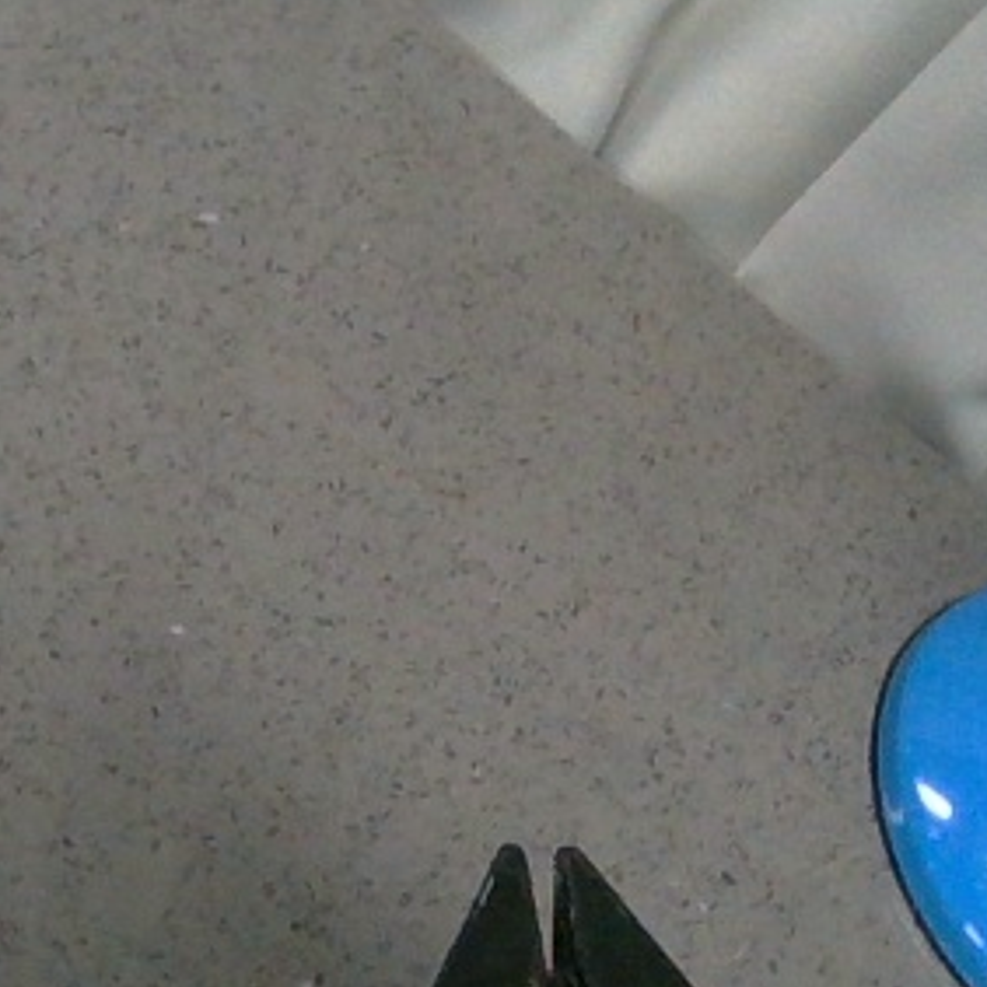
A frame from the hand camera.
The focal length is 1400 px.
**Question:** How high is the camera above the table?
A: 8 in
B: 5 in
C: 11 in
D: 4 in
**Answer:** C: 11 in

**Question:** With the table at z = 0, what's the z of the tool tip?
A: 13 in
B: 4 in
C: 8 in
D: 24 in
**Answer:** C: 8 in

